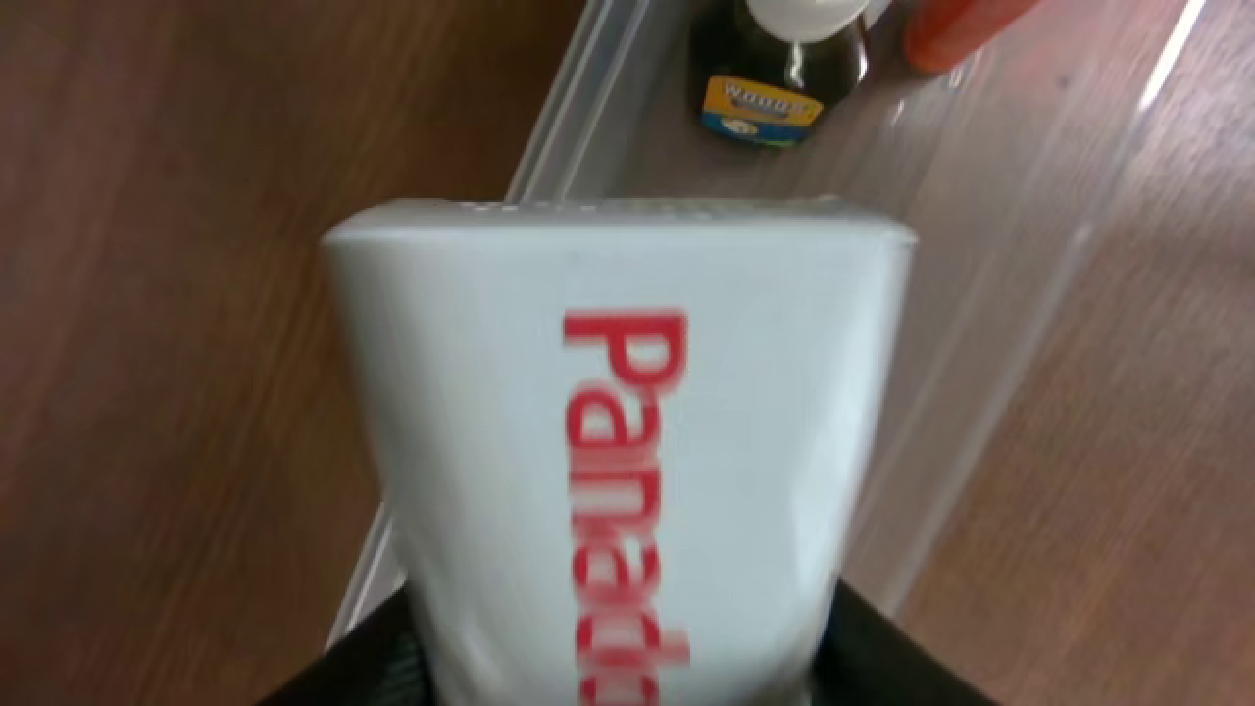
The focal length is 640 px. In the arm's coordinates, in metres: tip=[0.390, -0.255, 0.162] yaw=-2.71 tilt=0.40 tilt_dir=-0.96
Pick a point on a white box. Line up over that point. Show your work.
White box: at (624, 452)
Where the gripper would land: (623, 580)
Offset right in the picture: about 0.003 m
Offset up in the picture: about 0.027 m
Picture right, in the arm's axes = (cos(yaw), sin(yaw)) = (cos(-2.71), sin(-2.71)) = (-0.908, -0.418)
Picture up, in the arm's axes = (-sin(yaw), cos(yaw)) = (0.418, -0.908)
Move = offset right * picture right + offset up * picture up = 0.003 * (-0.908, -0.418) + 0.027 * (0.418, -0.908) = (0.009, -0.026) m
Goal = tip + move = (0.390, -0.255) + (0.009, -0.026) = (0.399, -0.281) m
Length of the move = sqrt(0.009^2 + (-0.026)^2) = 0.028 m
Lined up already (within 0.02 m)? 0.028 >= 0.02, so no
